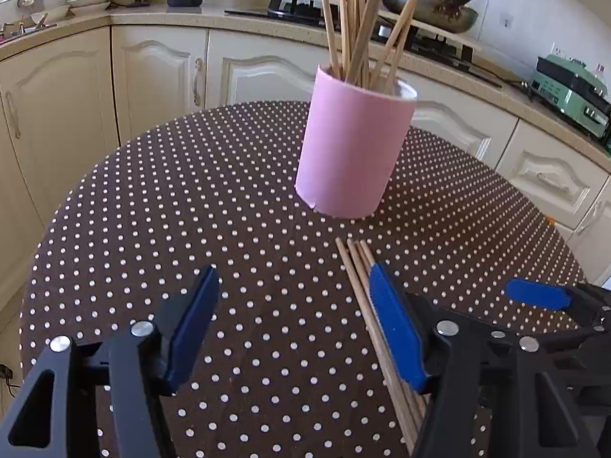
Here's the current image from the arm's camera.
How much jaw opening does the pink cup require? It's about 7.6 centimetres across.
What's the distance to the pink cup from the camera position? Roughly 20.1 centimetres.
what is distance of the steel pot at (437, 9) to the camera Looks like 61.1 centimetres.
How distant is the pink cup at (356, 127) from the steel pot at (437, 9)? Straight line: 68.7 centimetres.
